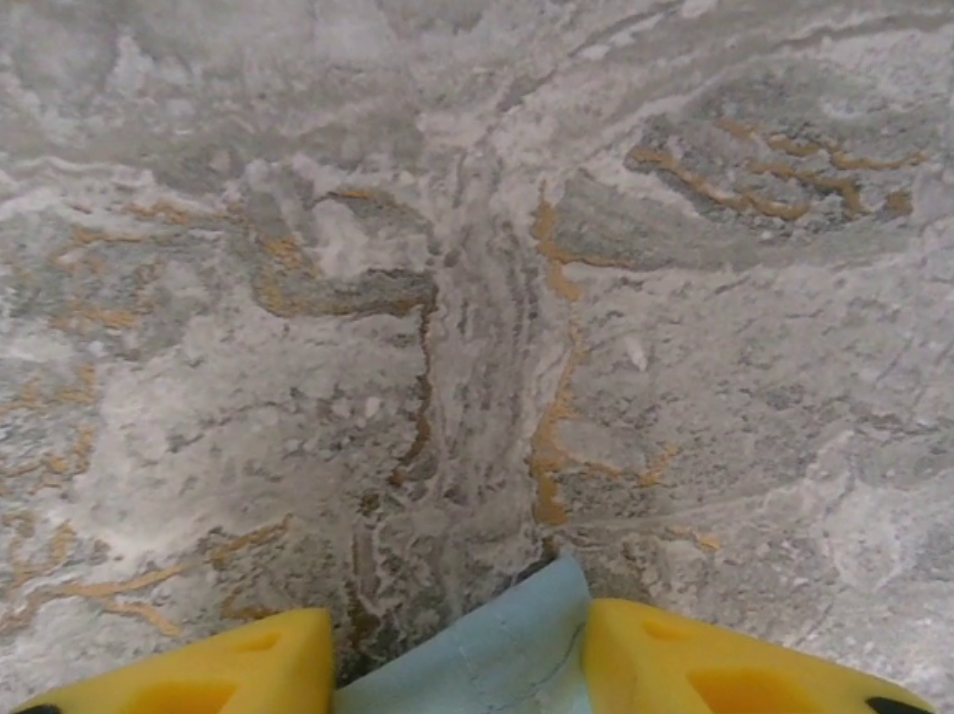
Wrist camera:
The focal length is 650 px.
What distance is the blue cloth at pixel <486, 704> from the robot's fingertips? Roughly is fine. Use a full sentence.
The gap between the jaw tips and the blue cloth at pixel <486, 704> is about 0.01 meters.
